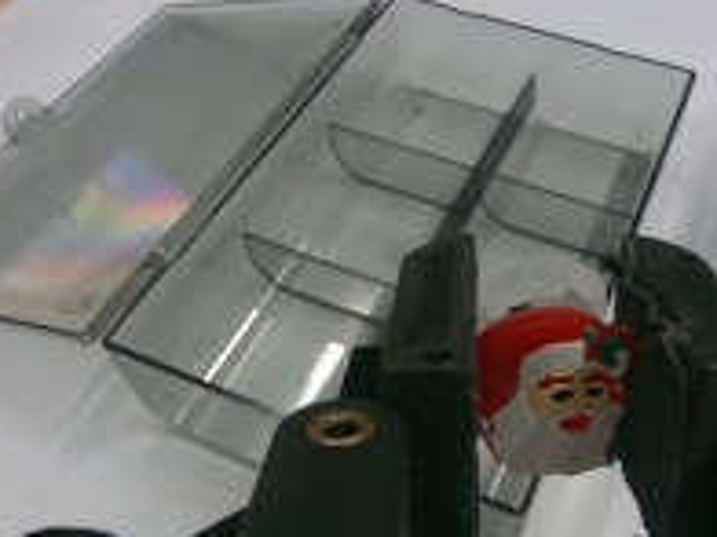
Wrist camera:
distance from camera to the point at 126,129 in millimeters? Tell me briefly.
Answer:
About 347 mm.
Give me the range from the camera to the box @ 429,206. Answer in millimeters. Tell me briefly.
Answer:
I'd say 301 mm.
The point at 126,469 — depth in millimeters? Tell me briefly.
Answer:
The depth is 251 mm.
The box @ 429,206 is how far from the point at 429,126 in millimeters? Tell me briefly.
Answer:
About 47 mm, straight-line.
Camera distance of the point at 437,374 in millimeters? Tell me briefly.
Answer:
Close to 73 mm.
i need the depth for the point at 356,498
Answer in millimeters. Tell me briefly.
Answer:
Somewhere near 62 mm.
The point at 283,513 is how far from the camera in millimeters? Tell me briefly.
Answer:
It's roughly 62 mm from the lens.
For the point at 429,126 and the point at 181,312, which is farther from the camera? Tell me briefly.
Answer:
It would be the point at 429,126.
